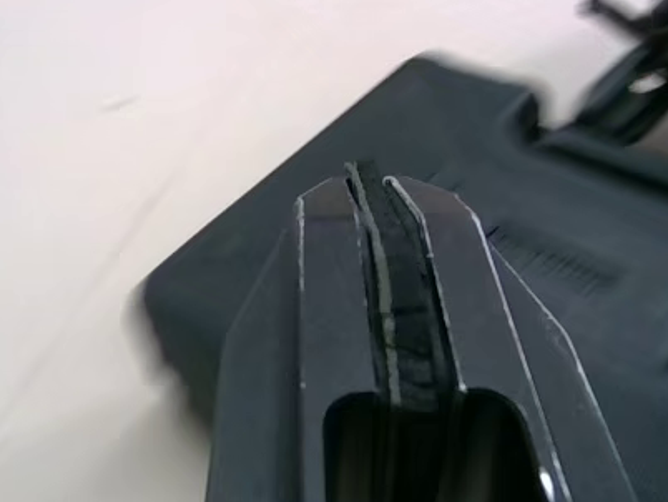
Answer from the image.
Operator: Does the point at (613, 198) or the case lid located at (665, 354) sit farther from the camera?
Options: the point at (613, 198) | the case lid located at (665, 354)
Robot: the point at (613, 198)
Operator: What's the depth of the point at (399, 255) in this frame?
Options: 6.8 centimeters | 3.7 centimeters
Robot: 6.8 centimeters
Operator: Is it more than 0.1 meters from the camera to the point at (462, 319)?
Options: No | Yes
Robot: No
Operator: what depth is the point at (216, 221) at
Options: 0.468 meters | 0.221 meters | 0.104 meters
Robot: 0.221 meters
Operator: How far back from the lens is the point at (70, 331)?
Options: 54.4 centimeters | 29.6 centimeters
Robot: 29.6 centimeters
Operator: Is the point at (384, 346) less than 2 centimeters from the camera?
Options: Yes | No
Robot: No
